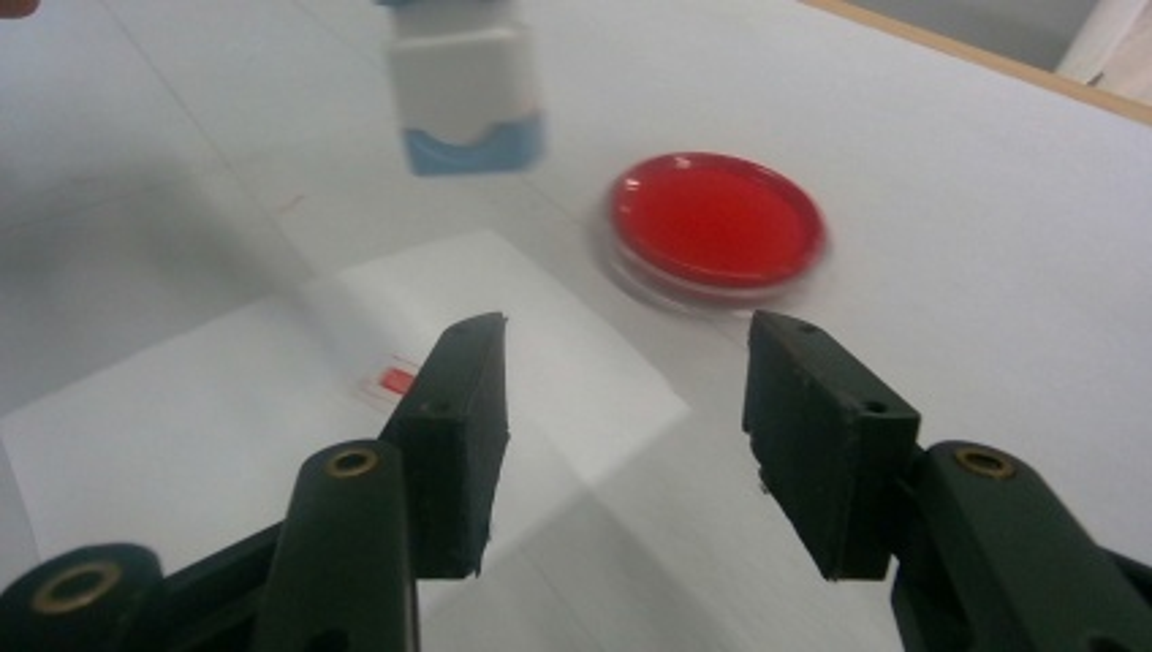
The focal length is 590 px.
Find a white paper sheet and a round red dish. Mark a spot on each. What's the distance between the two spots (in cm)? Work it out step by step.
White paper sheet: pixel (205, 436), depth ≈ 14.7 cm
Round red dish: pixel (718, 215), depth ≈ 20.8 cm
Offset across the image ≈ 15.9 cm
Depth offset = 20.8 - 14.7 = 6.1 cm
Straight-line distance = √(offset across the image² + depth offset²) = √(15.9² + 6.1²) = 17.0 cm
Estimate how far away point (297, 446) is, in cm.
14.7
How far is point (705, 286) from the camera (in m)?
0.183
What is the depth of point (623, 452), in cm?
15.5
